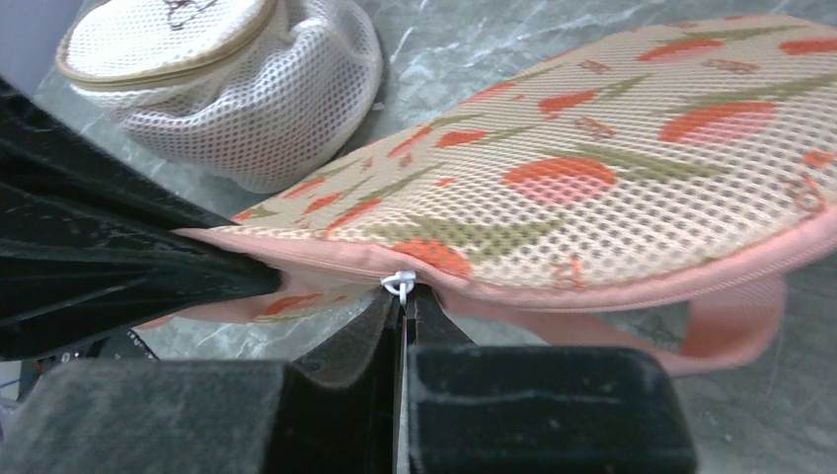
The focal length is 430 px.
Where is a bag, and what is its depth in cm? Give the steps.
Location: (234, 81)
Edge pixels: (83, 96), (373, 96)
Span in pixels = 373 - 83 = 290 px
Real span ~ 17.3 cm
Depth = focal length * real span / span in pixels = 430 * 17.3 / 290 = 25.7 cm
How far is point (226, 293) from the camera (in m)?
0.14
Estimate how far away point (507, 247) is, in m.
0.11
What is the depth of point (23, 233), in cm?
9.6
